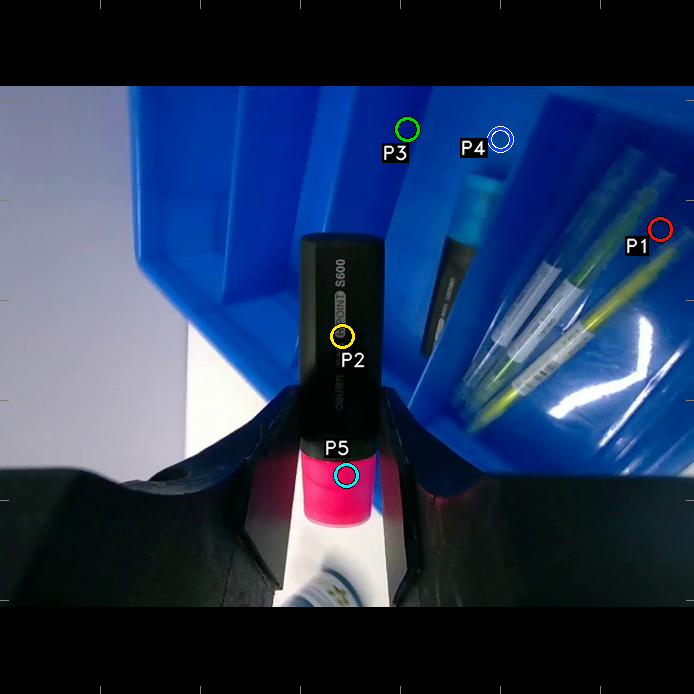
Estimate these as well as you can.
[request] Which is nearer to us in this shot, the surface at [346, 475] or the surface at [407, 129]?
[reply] Comparing the surface at [346, 475] and the surface at [407, 129], the smaller distance from the camera belongs to the surface at [346, 475].
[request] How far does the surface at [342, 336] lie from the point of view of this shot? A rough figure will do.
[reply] Measured from the camera, the surface at [342, 336] is 13 centimeters away.
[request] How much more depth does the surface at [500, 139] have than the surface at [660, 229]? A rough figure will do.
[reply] The distance from the camera to the surface at [500, 139] exceeds that to the surface at [660, 229] by 3 centimeters.
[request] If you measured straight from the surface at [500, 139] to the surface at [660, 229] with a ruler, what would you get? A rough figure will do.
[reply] The distance from the surface at [500, 139] to the surface at [660, 229] is 8 centimeters.
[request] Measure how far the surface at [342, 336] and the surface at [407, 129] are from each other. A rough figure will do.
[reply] distance from the surface at [342, 336] to the surface at [407, 129] is roughly 15 centimeters
